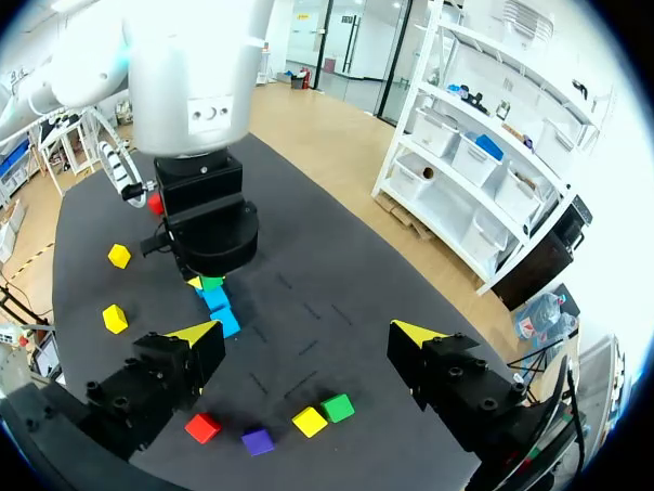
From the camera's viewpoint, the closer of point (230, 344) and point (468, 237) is point (230, 344).
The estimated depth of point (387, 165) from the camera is 1.5 m.
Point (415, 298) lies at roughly 0.4 m from the camera.
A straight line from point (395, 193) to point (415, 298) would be 1.3 m long.
